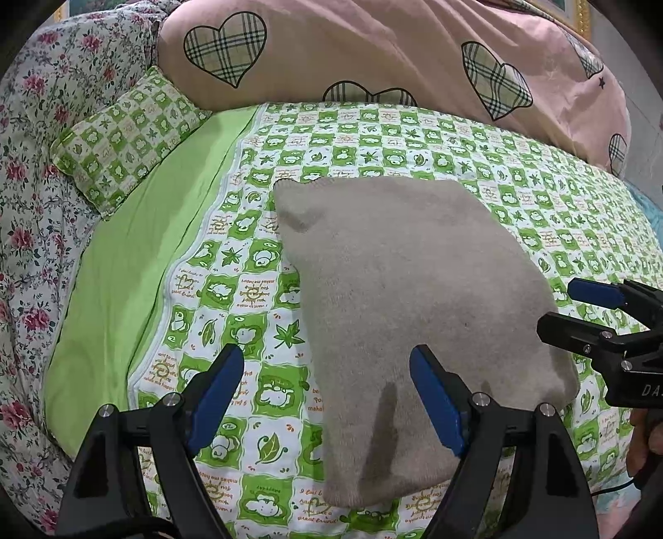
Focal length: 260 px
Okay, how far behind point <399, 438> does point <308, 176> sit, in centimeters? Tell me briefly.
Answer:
22 centimetres behind.
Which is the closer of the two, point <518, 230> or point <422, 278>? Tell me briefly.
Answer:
Point <422, 278> is nearer the lens.
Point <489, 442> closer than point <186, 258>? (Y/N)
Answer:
Y
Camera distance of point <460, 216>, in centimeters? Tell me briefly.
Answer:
24 centimetres or so.
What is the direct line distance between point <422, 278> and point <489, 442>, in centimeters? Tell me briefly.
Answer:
Looks like 14 centimetres.
